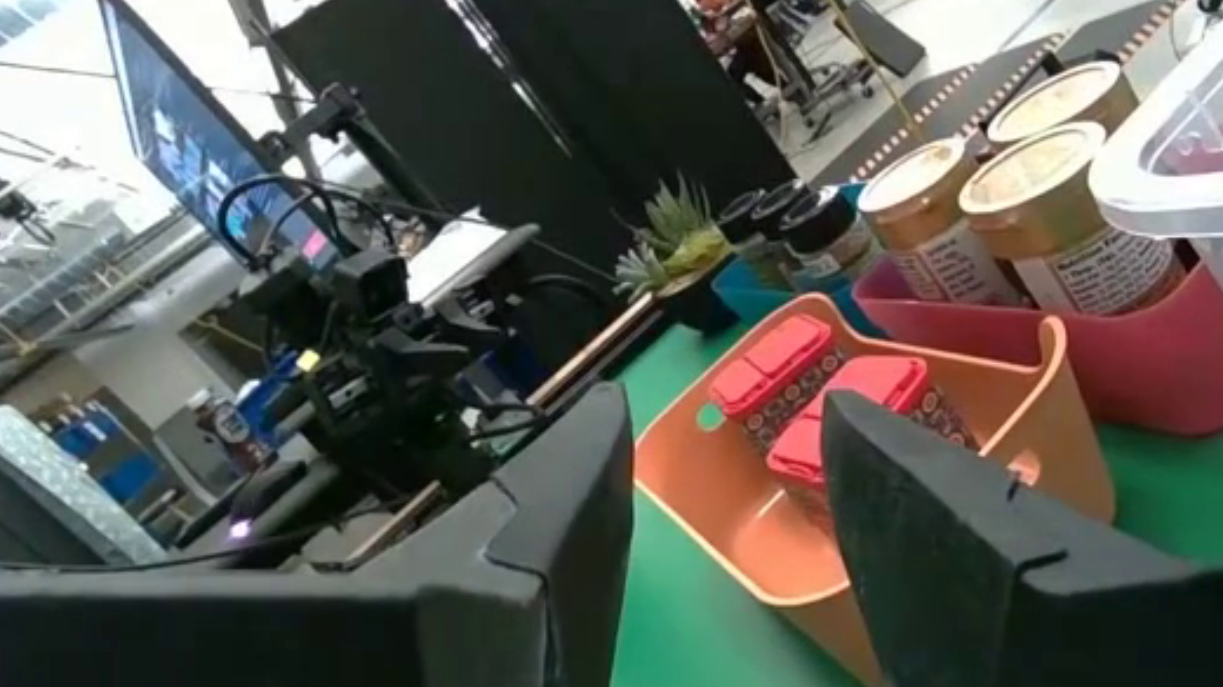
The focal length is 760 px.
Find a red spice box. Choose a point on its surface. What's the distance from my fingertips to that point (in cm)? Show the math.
Where the fingertips would meet: pixel (723, 415), depth: about 10.9 cm
Red spice box: pixel (765, 387), depth: about 37.1 cm
Forward = object depth - fingertip depth = 37.1 - 10.9 = 26.2 cm
Right of the fingertips: about 4.6 cm
Down from the fingertips: about 3.1 cm
Straight-line distance = sqrt(forward^2 + right^2 + down^2) = sqrt(26.2^2 + 4.6^2 + 3.1^2) = 26.8 cm
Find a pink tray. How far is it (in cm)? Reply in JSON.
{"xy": [1172, 365], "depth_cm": 29.3}
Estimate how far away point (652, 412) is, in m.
0.67
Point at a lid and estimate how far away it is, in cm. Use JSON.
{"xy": [1052, 104], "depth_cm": 35.5}
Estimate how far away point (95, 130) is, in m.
3.89
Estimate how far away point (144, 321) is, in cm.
400.0
